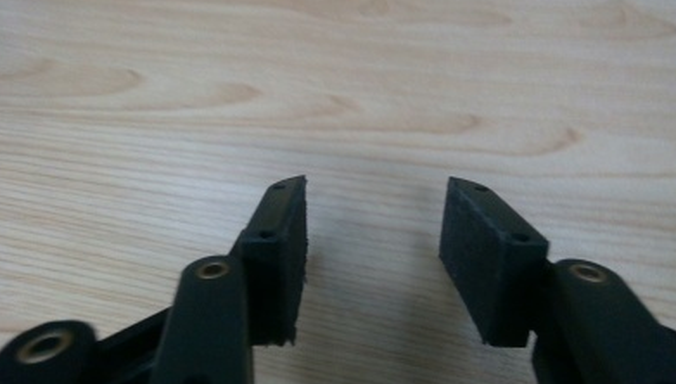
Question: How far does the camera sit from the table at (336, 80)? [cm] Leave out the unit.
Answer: 14.9

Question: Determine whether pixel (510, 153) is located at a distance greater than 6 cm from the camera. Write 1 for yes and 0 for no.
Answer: 1

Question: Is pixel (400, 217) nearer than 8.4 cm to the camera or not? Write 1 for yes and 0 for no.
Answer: 0

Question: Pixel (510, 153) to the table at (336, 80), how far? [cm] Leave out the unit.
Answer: 7.1

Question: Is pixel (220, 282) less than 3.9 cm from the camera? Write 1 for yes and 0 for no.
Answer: 0

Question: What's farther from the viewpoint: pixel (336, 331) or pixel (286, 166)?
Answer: pixel (286, 166)

